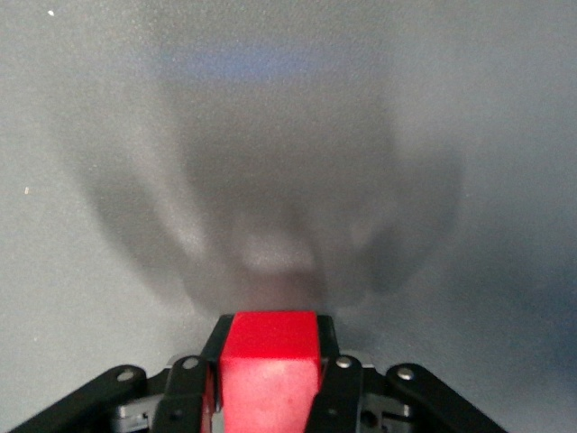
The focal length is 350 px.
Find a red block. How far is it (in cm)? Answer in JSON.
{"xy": [269, 370], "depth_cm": 11.8}
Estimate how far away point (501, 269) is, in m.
0.152
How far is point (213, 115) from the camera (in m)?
0.123
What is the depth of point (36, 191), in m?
0.128
